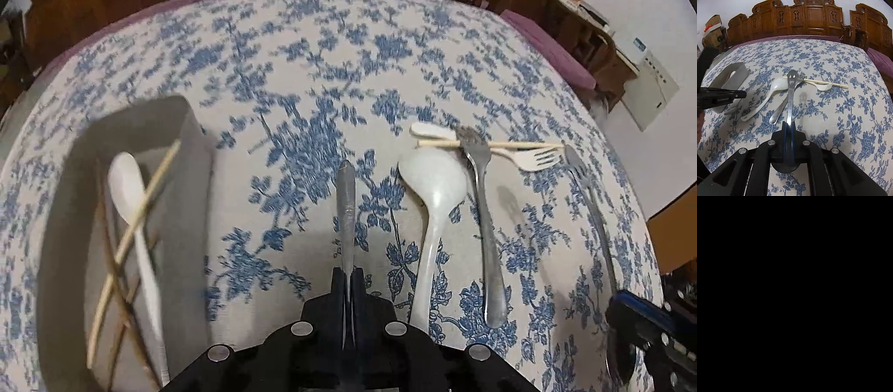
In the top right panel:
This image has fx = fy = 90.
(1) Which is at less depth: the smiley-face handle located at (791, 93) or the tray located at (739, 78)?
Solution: The smiley-face handle.
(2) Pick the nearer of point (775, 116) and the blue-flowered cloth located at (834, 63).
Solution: Point (775, 116).
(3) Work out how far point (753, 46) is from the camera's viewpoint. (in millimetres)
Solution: 604mm.
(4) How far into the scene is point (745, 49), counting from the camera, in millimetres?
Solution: 595mm.
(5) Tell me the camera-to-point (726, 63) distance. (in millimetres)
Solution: 485mm.
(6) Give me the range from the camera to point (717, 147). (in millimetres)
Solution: 156mm.
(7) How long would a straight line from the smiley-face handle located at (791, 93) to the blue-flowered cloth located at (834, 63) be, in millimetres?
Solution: 272mm.
